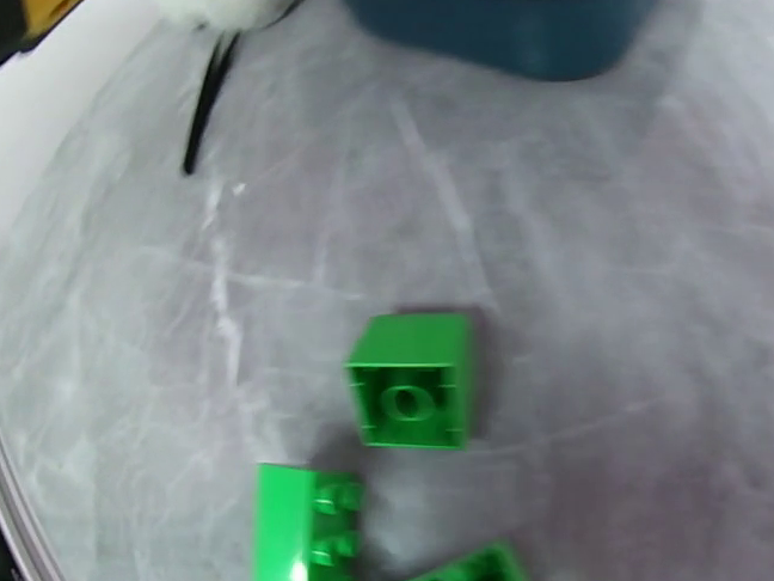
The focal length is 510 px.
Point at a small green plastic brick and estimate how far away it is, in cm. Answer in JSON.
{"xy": [411, 361], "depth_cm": 13.8}
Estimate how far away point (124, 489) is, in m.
0.188
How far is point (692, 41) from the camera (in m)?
0.173
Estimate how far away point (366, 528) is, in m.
0.163
